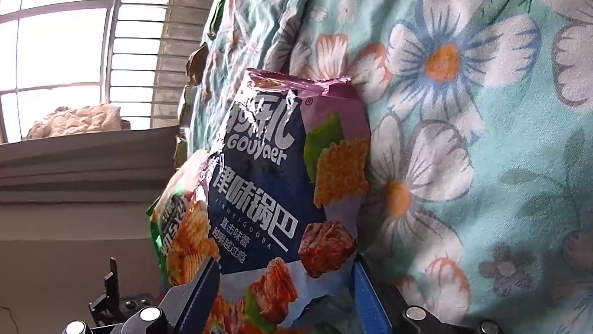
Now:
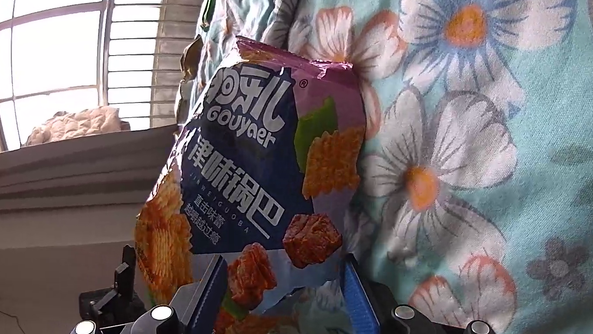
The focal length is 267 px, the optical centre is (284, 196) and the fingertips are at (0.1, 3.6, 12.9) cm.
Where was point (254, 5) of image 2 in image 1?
[260, 22]
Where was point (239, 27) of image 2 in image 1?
[244, 40]
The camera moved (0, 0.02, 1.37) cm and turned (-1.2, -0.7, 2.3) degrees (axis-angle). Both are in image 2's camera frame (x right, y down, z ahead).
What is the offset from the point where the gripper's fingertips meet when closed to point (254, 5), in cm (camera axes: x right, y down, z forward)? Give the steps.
Match in image 1: (260, 22)
Lens distortion: too large to triangulate
Estimated depth ≈ 13.1 cm
Right of the camera ≈ -1.8 cm
Down from the camera ≈ -11.5 cm
From the fingertips = (right, down, depth) - fingertips = (-1.8, -11.5, 13.1) - (0.1, 3.6, 12.9) = (-1.9, -15.1, 0.2) cm
Would the fingertips close on that exact spot? no
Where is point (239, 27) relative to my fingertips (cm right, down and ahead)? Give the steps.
Match in image 1: (244, 40)
Lens distortion: too large to triangulate
Estimated depth ≈ 15.6 cm
Right of the camera ≈ -3.1 cm
Down from the camera ≈ -11.7 cm
From the fingertips = (right, down, depth) - fingertips = (-3.1, -11.7, 15.6) - (0.1, 3.6, 12.9) = (-3.2, -15.3, 2.7) cm
Would the fingertips close on that exact spot? no
